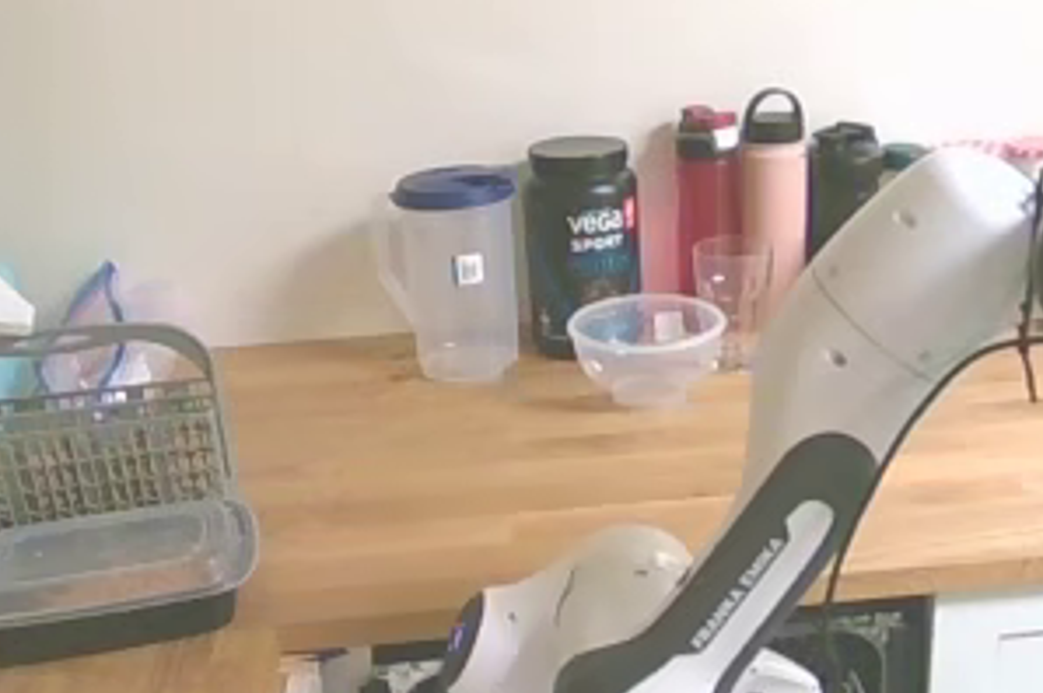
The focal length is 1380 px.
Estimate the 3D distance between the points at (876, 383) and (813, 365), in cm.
3.6
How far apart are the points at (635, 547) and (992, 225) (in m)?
0.313
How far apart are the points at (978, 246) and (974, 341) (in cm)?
5.5
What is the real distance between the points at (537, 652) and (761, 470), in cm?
22.3
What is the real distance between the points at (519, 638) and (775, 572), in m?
0.204
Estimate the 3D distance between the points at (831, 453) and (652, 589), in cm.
16.7
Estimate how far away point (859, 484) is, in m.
0.765
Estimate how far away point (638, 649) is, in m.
0.805
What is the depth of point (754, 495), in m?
0.776
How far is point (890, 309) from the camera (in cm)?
74.7
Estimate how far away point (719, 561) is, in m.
0.779
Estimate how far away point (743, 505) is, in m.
0.780
